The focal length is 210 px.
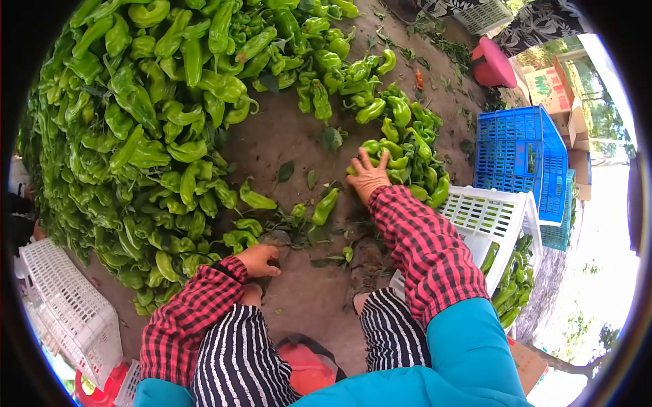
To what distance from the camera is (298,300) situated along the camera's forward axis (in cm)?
57.6

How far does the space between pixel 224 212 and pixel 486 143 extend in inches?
37.58

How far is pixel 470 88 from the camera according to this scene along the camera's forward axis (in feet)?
2.05

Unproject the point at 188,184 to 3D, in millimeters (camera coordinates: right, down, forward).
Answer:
(-280, -41, 359)

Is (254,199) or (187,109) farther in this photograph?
(254,199)

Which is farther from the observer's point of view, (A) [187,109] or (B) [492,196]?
(B) [492,196]

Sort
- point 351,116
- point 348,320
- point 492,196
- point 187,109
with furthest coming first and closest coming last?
1. point 348,320
2. point 351,116
3. point 492,196
4. point 187,109

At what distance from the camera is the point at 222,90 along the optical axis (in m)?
0.31

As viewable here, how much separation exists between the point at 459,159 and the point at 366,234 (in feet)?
1.54

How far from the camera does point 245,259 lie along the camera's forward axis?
35.6cm

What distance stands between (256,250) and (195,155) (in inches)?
9.42

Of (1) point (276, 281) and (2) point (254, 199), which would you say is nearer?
(2) point (254, 199)

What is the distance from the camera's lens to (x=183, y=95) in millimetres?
343

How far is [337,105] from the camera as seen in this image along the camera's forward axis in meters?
0.51

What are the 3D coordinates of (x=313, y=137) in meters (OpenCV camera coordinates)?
(-0.031, -0.173, 0.516)

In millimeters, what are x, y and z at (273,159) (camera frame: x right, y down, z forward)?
(-133, -116, 513)

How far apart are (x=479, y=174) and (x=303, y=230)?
70.1cm

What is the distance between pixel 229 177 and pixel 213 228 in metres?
0.14

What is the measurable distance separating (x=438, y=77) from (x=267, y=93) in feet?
1.97

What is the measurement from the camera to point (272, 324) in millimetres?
571

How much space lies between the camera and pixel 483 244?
38.7 cm

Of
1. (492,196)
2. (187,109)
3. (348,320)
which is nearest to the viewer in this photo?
(187,109)

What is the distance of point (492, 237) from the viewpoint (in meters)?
0.37
